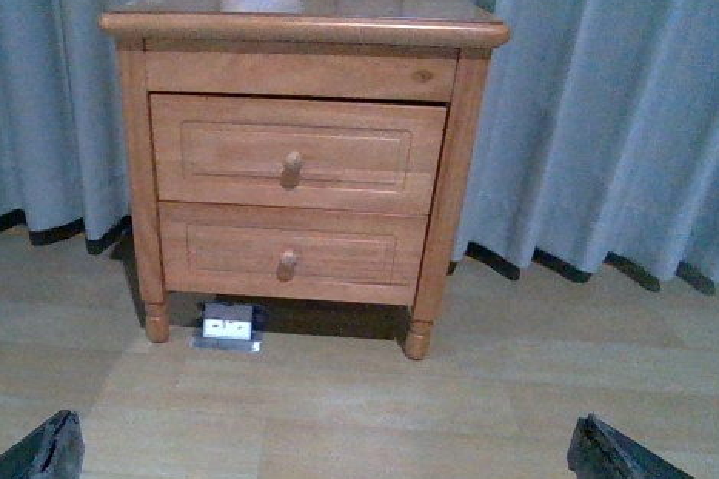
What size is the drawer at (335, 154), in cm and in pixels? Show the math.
Actual size ≈ 36.4 cm
Edge pixels: (154, 144), (436, 161)
Size in the image = √((436 − 154)² + (161 − 144)²) = 283 px
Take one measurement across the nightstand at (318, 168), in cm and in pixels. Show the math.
Actual size ≈ 43.8 cm
Edge pixels: (128, 156), (465, 178)
Size in the image = √((465 − 128)² + (178 − 156)²) = 338 px
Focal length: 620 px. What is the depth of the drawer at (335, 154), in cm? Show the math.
Depth = focal length × actual size ÷ size in the image = 620 × 36.4 ÷ 283 = 79.7 cm
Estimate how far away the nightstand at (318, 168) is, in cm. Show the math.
Depth = focal length × actual size ÷ size in the image = 620 × 43.8 ÷ 338 = 80.3 cm
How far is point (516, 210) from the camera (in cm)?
113.5
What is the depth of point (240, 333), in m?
1.011
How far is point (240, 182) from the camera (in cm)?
82.5
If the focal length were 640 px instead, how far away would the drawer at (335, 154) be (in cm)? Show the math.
Depth = focal length × actual size ÷ size in the image = 640 × 36.4 ÷ 283 = 82.3 cm
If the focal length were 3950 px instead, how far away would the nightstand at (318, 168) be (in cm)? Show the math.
Depth = focal length × actual size ÷ size in the image = 3950 × 43.8 ÷ 338 = 511.9 cm
